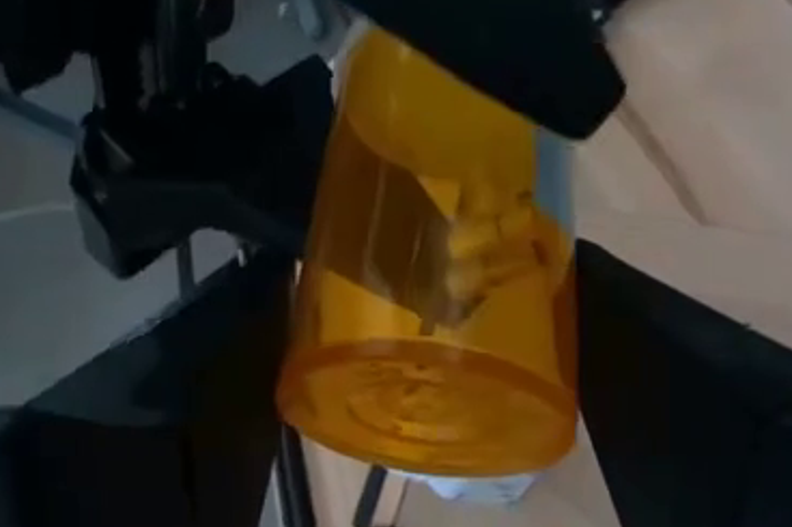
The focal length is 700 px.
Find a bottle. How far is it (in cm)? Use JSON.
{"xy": [427, 383], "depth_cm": 7.8}
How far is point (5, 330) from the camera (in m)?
2.933
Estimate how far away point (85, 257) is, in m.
2.762
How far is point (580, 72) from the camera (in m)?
0.084
